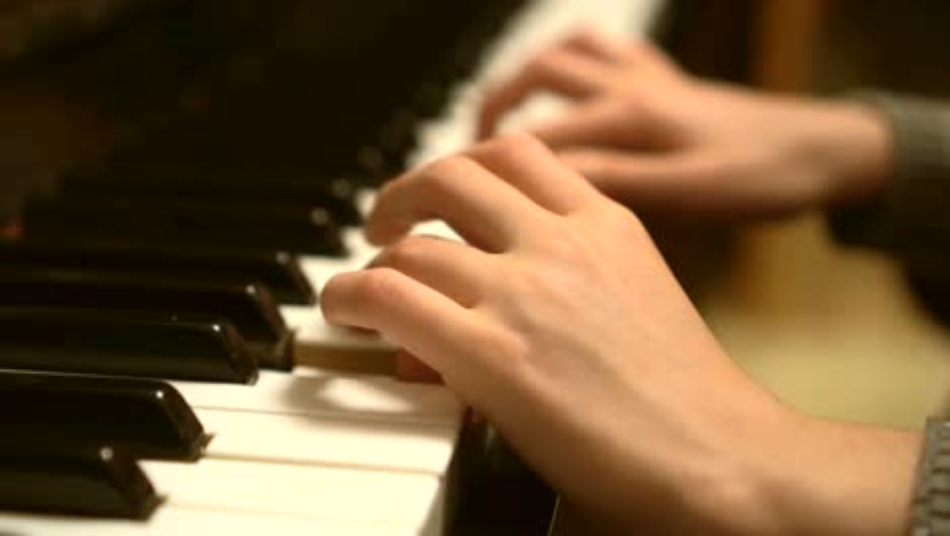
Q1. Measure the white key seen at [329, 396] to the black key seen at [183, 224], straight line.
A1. 4.1 inches.

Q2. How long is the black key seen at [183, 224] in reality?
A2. 3.2 inches.

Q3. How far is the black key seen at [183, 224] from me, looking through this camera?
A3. 19.3 inches.

